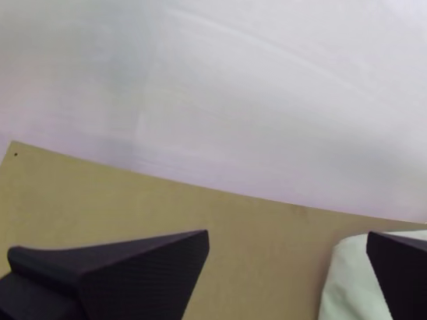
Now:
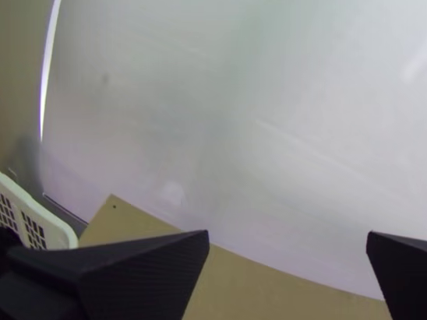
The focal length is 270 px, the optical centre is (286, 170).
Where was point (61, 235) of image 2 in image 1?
out of view
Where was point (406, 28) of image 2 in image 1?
out of view
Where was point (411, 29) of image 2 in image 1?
out of view
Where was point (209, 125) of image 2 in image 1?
[103, 25]
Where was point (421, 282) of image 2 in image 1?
on the gripper
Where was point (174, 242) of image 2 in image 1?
on the gripper
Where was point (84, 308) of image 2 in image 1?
on the gripper
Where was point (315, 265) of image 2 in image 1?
[262, 175]
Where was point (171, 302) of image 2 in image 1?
on the gripper
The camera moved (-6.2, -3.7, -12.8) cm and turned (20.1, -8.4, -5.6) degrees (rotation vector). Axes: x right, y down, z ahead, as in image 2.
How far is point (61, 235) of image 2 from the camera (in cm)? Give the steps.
Same point in image 1: out of view, so can't triangulate
Depth by eye ≈ 35.3 cm
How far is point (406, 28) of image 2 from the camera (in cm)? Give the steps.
Same point in image 1: out of view, so can't triangulate
Depth by eye ≈ 41.1 cm
